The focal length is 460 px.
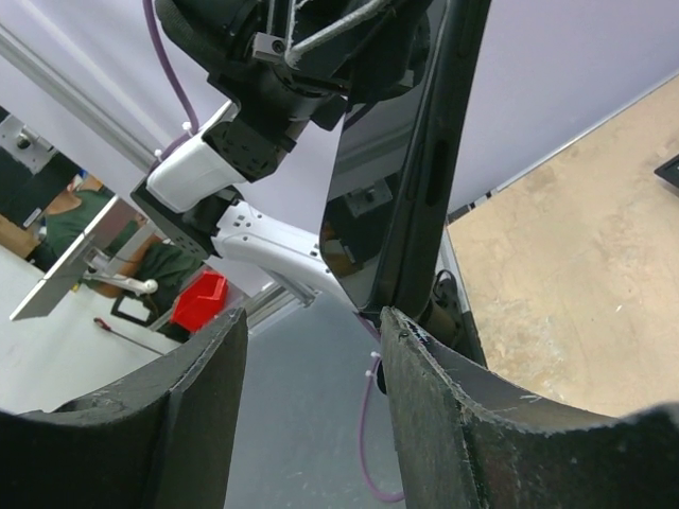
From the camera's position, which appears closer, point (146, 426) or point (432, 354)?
point (146, 426)

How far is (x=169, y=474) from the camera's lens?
72mm

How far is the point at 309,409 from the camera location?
2.224 feet

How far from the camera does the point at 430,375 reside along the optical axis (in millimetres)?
89

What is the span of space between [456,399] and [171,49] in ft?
2.475

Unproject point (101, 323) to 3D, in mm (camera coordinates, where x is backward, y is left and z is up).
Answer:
(-2804, 1499, -437)

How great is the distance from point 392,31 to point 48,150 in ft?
3.724

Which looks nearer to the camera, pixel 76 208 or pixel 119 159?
pixel 119 159

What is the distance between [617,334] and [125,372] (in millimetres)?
2900

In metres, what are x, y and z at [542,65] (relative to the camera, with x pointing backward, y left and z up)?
(-0.653, -0.281, 0.262)

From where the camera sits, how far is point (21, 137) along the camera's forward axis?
1.006 meters

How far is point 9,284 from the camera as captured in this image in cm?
252.7

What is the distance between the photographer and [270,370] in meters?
0.832

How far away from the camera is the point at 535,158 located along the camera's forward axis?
735mm

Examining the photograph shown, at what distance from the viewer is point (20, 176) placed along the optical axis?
1.011 meters

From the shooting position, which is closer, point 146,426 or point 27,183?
point 146,426

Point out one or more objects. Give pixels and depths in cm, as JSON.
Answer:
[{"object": "phone", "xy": [377, 179], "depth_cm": 16.2}]

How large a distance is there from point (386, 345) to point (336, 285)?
37.9cm
